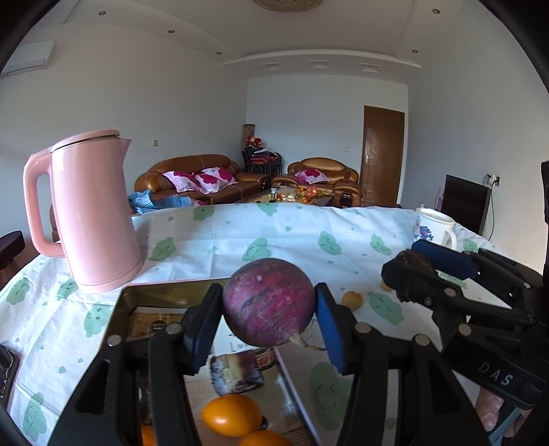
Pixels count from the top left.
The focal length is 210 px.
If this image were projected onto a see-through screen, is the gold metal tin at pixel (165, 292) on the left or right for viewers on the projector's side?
left
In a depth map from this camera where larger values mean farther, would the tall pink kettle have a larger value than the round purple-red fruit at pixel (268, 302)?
yes
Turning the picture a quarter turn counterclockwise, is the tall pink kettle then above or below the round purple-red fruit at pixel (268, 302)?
below
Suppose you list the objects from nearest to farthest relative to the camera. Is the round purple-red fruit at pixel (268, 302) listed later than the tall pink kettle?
no
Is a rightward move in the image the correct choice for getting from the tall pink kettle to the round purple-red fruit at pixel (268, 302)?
yes
